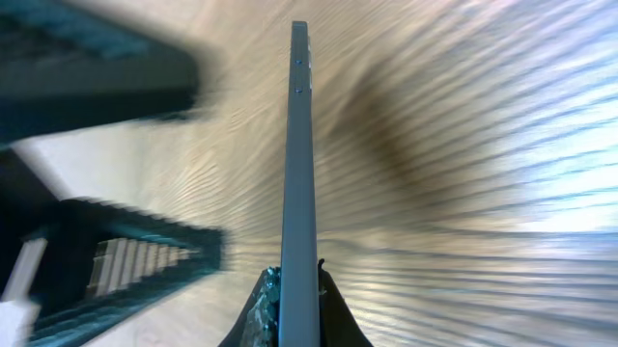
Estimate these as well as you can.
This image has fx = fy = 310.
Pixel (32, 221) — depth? 0.124 m
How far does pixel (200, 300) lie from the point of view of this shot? 0.420 m
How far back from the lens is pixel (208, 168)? 0.428 m
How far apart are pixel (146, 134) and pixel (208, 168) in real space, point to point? 0.478 m
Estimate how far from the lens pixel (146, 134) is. 0.805 m
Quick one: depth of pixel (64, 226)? 0.140 m
